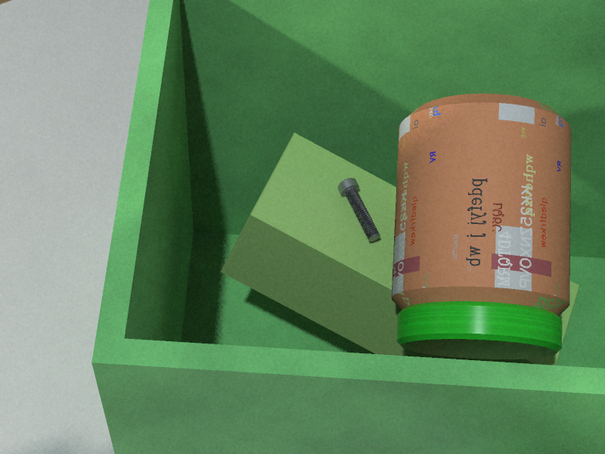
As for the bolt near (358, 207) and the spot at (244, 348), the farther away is the bolt near (358, 207).
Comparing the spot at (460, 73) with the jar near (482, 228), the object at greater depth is the spot at (460, 73).
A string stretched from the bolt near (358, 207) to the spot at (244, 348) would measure 14 cm.
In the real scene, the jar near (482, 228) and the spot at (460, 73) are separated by 12 cm, point to point.
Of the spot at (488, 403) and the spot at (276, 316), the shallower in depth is the spot at (488, 403).
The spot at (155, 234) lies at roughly 47 cm from the camera.
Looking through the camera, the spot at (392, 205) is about 53 cm away.
